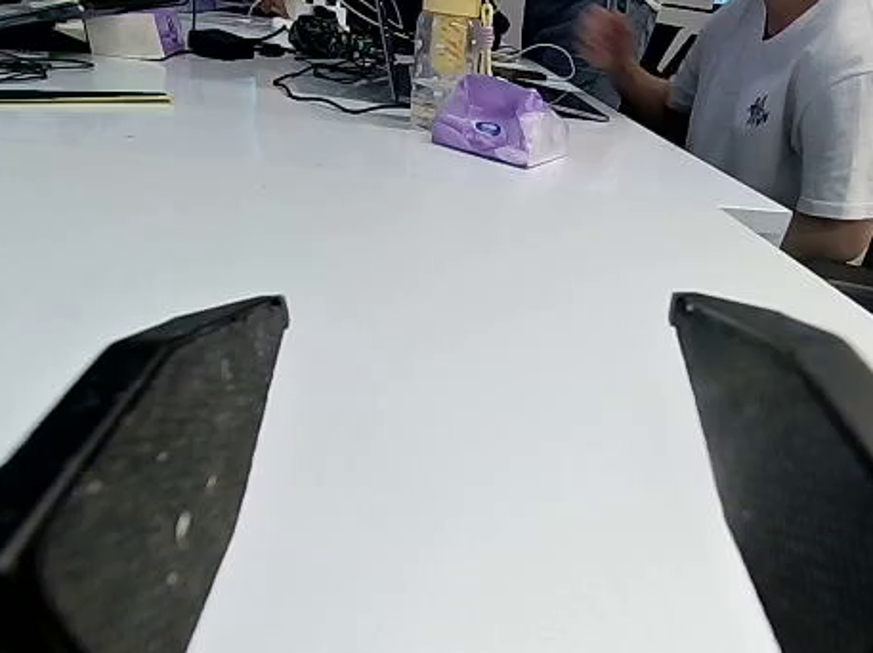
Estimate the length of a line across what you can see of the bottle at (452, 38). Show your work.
Real span ≈ 6.5 cm
Opposite edges: (418, 34), (476, 42)
Span in pixels = √((476 − 418)² + (42 − 34)²) = 59 px
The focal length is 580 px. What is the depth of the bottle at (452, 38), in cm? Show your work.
Distance from the camera = focal length × real span ÷ span in pixels = 580 × 6.5 ÷ 59 = 63.9 cm
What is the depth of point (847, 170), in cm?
70.2
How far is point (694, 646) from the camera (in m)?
0.164
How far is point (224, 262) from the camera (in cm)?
31.6
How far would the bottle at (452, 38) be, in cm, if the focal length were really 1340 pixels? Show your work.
Distance from the camera = focal length × real span ÷ span in pixels = 1340 × 6.5 ÷ 59 = 147.6 cm
